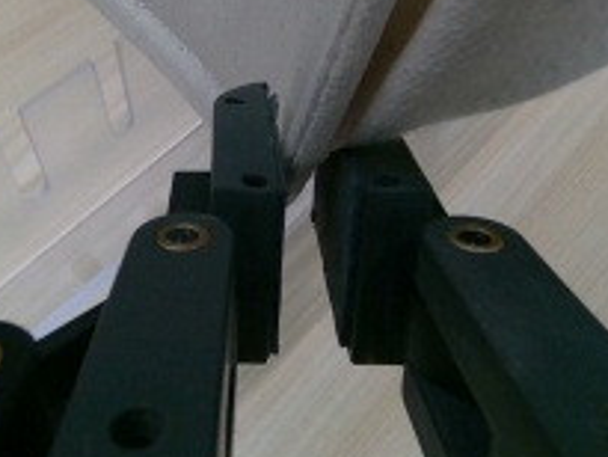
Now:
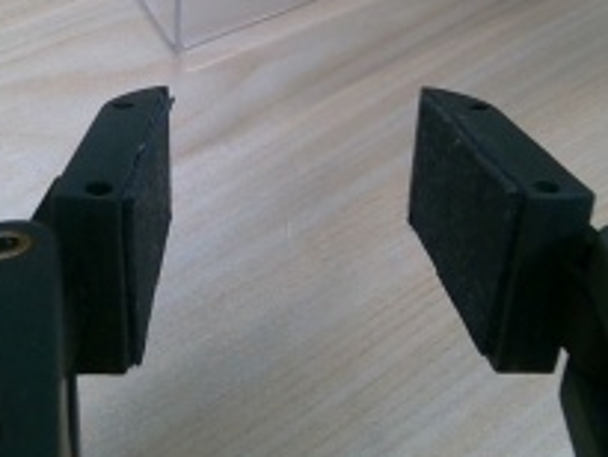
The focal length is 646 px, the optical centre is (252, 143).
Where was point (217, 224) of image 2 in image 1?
out of view
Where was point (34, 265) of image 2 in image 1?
on the gripper
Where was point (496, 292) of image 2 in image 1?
on the gripper
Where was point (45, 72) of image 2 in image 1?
out of view
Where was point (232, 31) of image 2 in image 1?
out of view
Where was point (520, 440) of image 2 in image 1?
out of view
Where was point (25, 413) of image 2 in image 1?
on the gripper
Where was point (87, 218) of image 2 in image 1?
on the gripper
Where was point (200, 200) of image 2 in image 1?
out of view
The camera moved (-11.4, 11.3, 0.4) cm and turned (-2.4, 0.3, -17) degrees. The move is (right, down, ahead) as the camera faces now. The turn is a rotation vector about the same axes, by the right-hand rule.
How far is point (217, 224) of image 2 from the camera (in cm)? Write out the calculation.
Match in image 1: out of view, so can't triangulate
Depth: about 15.5 cm
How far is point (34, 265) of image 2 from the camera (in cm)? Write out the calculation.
Match in image 1: it moves with the camera, so can't triangulate
Depth: about 7.1 cm
